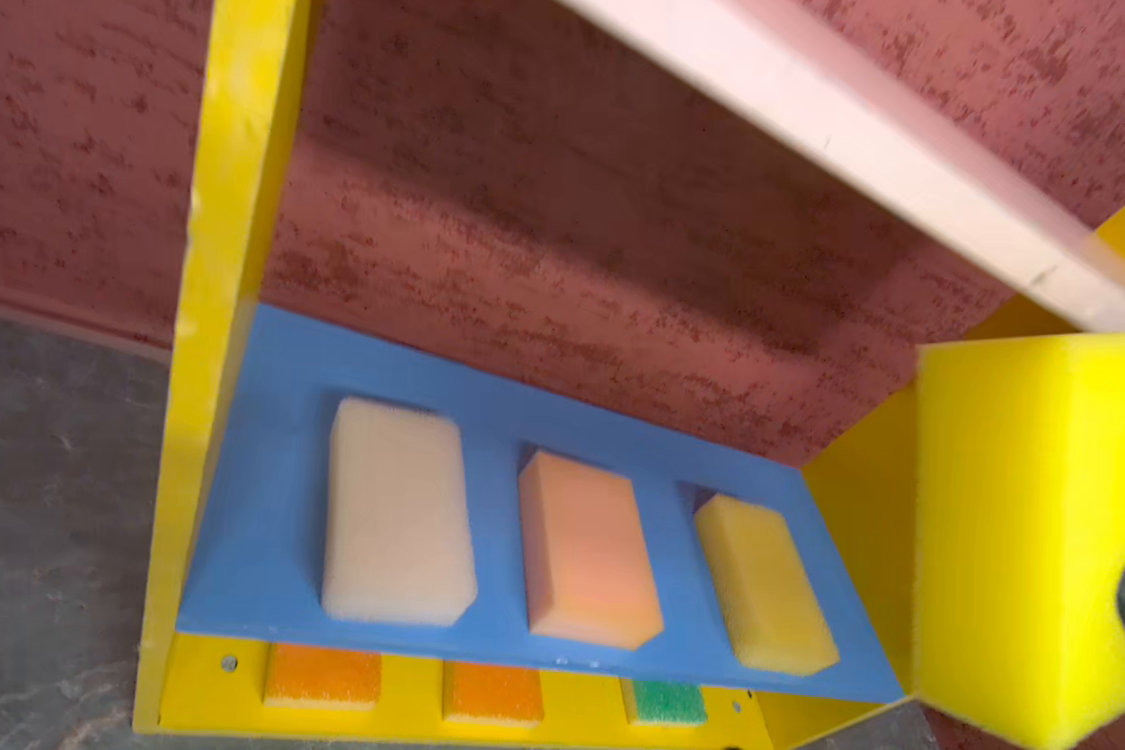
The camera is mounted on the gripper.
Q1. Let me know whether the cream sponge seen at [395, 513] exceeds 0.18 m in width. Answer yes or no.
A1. no

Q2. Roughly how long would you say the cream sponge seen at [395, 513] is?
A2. 0.113 m

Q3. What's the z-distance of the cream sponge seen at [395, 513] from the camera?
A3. 0.305 m

